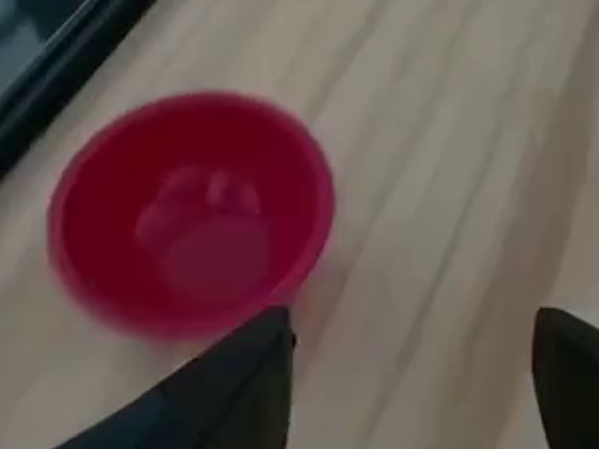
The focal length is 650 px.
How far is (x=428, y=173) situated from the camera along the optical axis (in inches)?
12.79

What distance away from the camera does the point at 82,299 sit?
0.834ft

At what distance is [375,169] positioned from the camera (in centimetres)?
33.0

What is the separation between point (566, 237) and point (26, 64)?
29.8cm

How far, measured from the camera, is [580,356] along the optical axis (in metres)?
0.084

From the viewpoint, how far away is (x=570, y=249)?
0.294 m

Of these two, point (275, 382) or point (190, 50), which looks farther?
point (190, 50)

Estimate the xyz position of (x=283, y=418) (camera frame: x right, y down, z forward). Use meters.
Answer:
(-0.002, 0.029, 0.097)

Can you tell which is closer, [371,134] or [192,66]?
[371,134]

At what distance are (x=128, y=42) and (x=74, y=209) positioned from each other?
0.153m

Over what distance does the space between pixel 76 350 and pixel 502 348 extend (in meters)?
0.189

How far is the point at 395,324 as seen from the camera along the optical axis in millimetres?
287

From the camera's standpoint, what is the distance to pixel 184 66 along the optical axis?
380 mm

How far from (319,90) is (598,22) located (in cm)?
17.1

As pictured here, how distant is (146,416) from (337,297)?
9.10 inches

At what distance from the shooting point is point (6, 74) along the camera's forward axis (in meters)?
0.366

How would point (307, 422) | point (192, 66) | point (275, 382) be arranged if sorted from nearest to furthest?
point (275, 382) → point (307, 422) → point (192, 66)

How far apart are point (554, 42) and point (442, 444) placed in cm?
23.8

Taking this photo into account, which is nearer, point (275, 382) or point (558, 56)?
point (275, 382)

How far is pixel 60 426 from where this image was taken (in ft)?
0.927

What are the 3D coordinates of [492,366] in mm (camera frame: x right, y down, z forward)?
(84, 62, 272)

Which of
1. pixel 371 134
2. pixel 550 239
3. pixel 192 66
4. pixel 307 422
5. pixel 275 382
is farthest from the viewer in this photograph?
pixel 192 66

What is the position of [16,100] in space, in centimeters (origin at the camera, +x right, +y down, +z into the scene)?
(-14.7, -6.6, 35.6)
